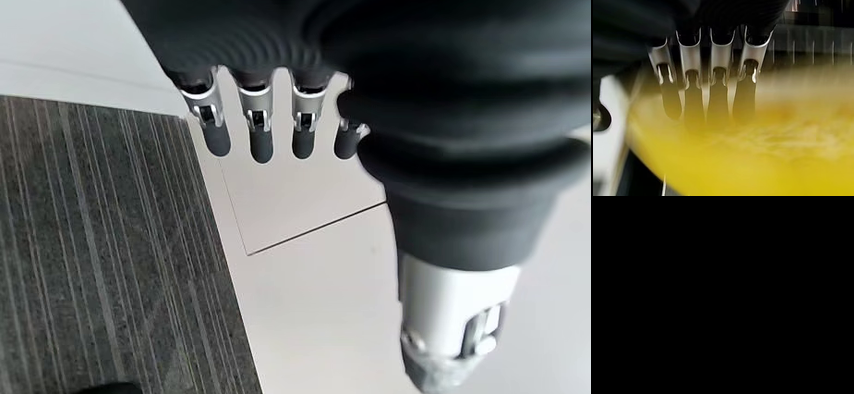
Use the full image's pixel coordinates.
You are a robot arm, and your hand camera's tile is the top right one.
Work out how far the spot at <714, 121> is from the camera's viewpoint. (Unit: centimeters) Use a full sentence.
The spot at <714, 121> appears at a camera distance of 11.6 centimeters.
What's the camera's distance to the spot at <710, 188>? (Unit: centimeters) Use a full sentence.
The distance between the lens and the spot at <710, 188> is 11.6 centimeters.
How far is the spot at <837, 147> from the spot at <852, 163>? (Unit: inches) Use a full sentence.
The Euclidean distance from the spot at <837, 147> to the spot at <852, 163> measures 0.5 inches.
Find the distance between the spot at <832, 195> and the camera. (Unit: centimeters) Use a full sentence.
The spot at <832, 195> sits 12.5 centimeters from the camera.
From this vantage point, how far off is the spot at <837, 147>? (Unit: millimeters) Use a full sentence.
In camera coordinates, the spot at <837, 147> has a depth of 126 millimeters.
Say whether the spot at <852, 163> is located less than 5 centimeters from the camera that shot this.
no
